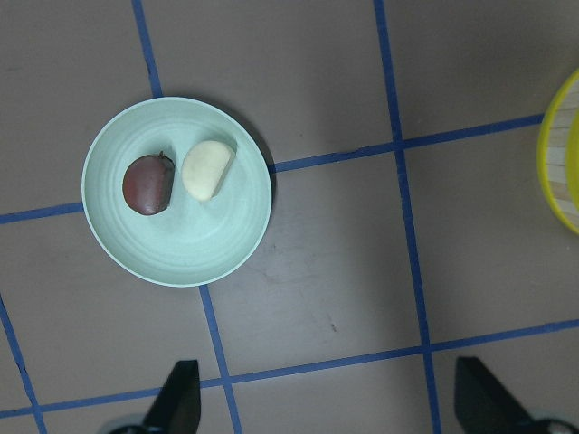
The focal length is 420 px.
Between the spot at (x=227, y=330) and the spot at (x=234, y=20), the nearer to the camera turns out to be the spot at (x=234, y=20).
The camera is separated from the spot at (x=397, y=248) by 470 mm.
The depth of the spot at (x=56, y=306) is 490 mm.
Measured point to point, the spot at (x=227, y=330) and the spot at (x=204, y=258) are 93 mm apart.
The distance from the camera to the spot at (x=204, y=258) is 469 mm.
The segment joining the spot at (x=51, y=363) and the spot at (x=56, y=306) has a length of 74 mm.
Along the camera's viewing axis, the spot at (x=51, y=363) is 504 mm out.
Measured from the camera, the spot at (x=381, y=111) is 442 mm away.
